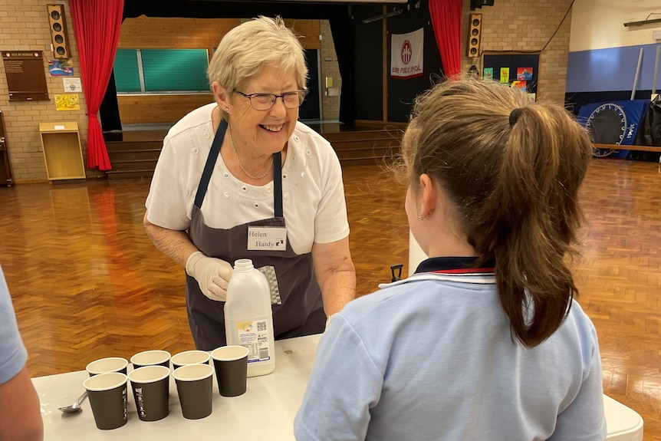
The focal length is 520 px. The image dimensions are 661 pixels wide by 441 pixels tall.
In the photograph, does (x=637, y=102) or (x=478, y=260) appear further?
(x=637, y=102)

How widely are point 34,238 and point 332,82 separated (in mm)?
11301

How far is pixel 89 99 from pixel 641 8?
34.2 feet

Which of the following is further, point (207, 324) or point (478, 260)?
point (207, 324)

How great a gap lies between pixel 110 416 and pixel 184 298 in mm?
2772

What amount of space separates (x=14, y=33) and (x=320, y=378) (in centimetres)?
1008

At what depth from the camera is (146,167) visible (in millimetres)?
9211

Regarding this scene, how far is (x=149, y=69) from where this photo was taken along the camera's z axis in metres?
14.0

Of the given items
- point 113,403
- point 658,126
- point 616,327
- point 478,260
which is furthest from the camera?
point 658,126

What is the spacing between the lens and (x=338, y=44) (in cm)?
1401

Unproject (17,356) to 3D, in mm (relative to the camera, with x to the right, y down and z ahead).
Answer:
(-414, 180, 682)

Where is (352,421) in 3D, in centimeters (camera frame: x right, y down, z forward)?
(3, 26, 66)

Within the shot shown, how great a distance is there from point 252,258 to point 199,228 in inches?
7.1

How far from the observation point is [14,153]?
29.1 ft

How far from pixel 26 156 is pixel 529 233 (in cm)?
1000

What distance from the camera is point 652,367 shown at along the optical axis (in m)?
2.70

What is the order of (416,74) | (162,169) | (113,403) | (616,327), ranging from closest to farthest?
(113,403), (162,169), (616,327), (416,74)

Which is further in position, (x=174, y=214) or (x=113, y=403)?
(x=174, y=214)

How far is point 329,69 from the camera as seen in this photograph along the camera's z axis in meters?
15.1

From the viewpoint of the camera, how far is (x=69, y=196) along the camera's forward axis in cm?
761

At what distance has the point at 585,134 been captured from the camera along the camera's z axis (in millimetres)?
665

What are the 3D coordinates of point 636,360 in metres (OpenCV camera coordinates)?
(1.64, 0.75, 2.77)

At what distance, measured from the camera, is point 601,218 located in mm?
5582
